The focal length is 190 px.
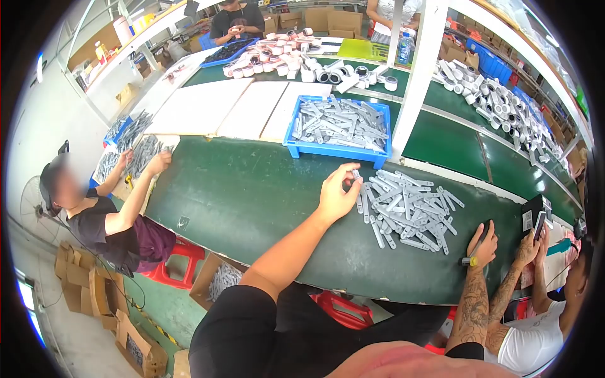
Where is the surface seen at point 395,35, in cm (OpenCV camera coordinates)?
(46.7, -81.3, 63.3)

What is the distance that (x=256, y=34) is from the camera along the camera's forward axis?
126.0cm

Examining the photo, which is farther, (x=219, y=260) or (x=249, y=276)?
(x=219, y=260)

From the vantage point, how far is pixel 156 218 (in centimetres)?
59.7

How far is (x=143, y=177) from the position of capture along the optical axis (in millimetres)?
539

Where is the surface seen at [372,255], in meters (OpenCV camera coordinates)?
(0.177, 0.153, 0.463)

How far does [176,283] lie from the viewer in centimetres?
98.2

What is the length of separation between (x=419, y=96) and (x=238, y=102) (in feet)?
2.400

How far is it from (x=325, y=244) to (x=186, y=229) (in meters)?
0.458

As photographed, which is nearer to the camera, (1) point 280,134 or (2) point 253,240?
(2) point 253,240

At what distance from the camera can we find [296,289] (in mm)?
577

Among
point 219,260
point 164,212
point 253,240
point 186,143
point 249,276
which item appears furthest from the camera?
point 219,260

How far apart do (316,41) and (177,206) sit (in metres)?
1.198

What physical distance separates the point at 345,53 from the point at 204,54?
1.138 meters

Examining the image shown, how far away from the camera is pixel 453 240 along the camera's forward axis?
17.17 inches

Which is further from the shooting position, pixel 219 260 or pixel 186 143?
pixel 219 260

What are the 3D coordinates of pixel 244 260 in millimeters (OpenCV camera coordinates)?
(-165, 179, 503)

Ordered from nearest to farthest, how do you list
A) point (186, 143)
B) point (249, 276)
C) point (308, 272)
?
point (249, 276), point (308, 272), point (186, 143)

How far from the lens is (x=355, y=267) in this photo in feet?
1.502

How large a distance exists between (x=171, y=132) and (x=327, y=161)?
783 mm

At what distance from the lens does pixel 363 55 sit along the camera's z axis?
0.968 m

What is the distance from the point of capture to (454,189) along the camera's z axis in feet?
1.614

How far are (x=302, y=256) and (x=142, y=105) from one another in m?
1.608
